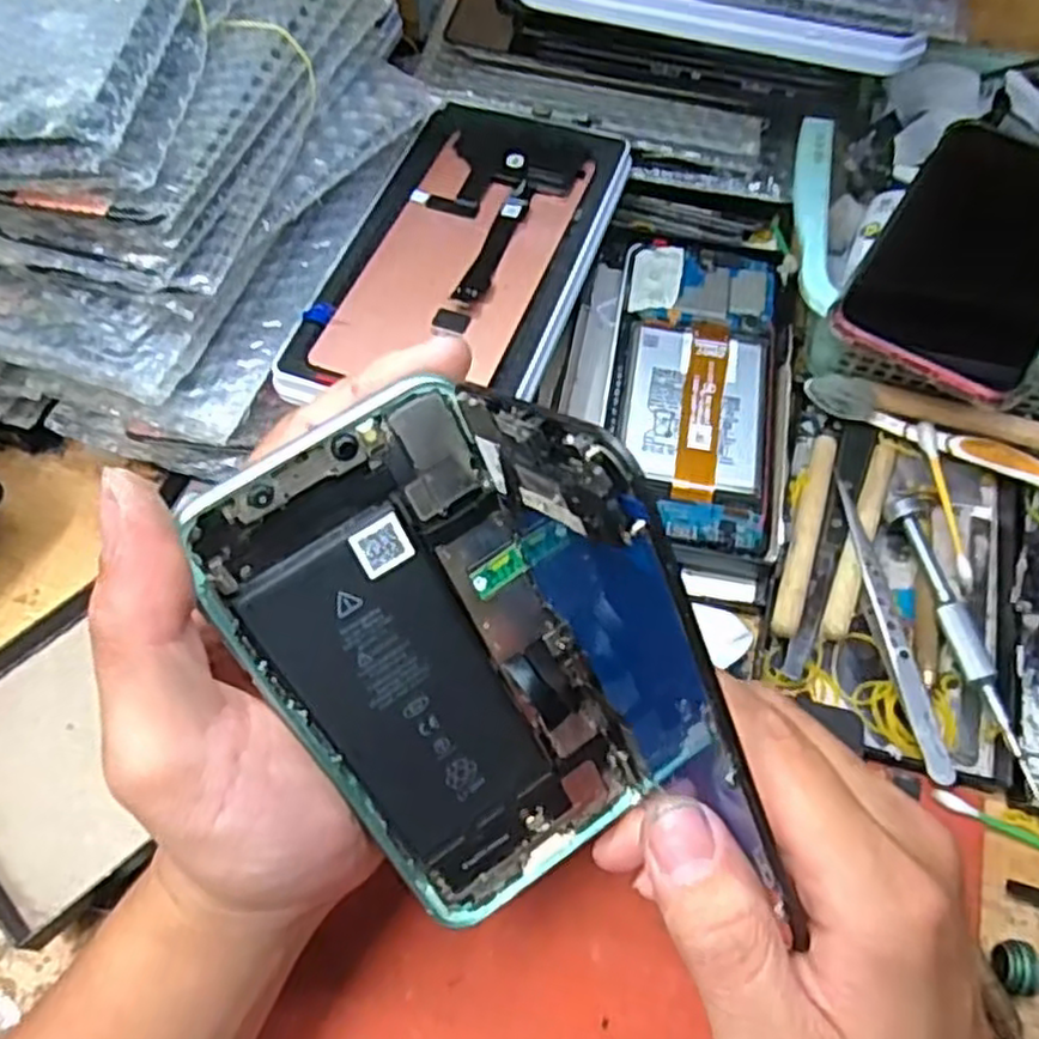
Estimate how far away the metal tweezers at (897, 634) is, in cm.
34.6
